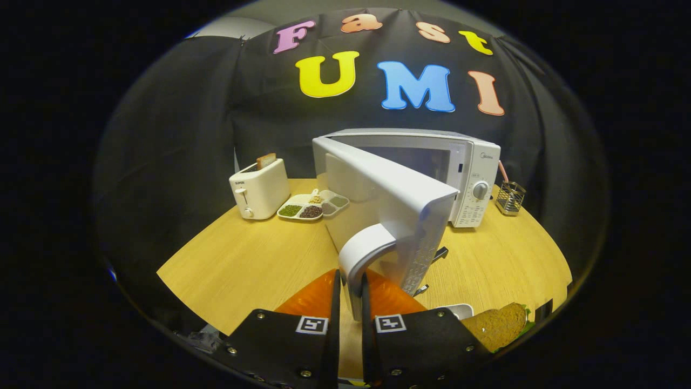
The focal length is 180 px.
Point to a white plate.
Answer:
[459, 309]

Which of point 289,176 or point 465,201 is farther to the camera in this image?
point 289,176

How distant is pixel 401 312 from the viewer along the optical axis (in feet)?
0.253

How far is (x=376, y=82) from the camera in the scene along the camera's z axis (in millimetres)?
597

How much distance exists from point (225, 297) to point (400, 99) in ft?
3.061

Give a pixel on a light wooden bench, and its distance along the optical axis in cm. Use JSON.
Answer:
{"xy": [243, 264], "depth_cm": 32.0}

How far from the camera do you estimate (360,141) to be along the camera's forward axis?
328mm

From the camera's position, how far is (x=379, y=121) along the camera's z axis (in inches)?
27.12

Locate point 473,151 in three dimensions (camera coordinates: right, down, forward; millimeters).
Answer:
(244, -113, 275)

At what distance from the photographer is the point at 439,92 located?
0.554 meters

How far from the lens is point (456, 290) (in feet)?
0.731

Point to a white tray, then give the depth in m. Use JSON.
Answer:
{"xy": [310, 205], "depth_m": 0.553}

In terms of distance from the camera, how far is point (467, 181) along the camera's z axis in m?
0.314

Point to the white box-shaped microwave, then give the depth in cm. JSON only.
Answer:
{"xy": [463, 173], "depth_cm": 31.6}

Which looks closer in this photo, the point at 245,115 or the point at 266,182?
the point at 266,182

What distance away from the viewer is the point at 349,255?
115mm

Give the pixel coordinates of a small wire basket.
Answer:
[510, 196]

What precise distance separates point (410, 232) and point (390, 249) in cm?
2.3

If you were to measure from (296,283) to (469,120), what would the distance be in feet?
3.011

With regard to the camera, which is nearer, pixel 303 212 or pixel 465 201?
pixel 465 201

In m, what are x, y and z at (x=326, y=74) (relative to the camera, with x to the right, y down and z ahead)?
(-0.110, -0.671, 0.608)

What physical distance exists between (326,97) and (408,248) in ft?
2.675

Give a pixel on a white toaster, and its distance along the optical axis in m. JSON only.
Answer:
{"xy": [259, 189], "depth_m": 0.451}
